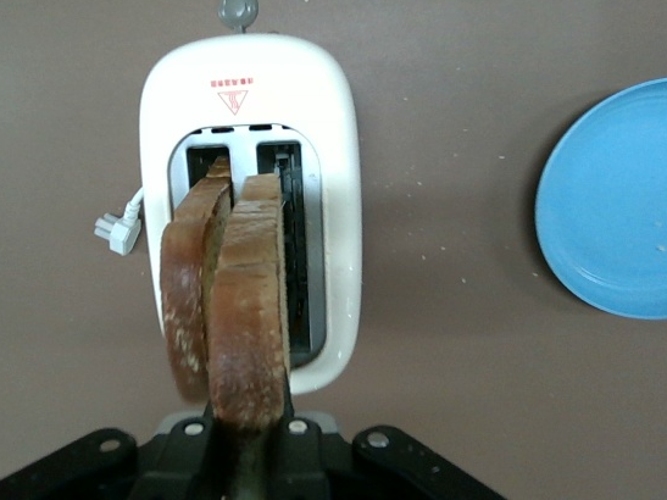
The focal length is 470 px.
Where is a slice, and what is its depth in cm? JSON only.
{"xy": [194, 234], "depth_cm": 21.7}
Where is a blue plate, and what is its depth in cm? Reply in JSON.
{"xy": [602, 194], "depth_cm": 39.5}
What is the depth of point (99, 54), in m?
0.429
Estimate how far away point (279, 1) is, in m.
0.403
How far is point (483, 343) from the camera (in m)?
0.443
